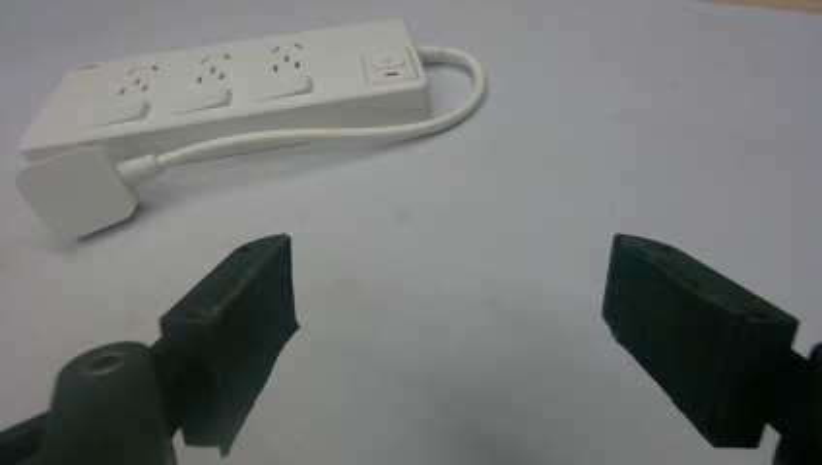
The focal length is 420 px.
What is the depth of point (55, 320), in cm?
17.4
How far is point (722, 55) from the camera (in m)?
0.264
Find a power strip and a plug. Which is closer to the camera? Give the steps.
Power strip: pixel (144, 115), depth ≈ 22.3 cm
Plug: pixel (76, 186), depth ≈ 18.9 cm
Depths: 18.9 < 22.3
Answer: plug
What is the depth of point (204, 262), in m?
0.188
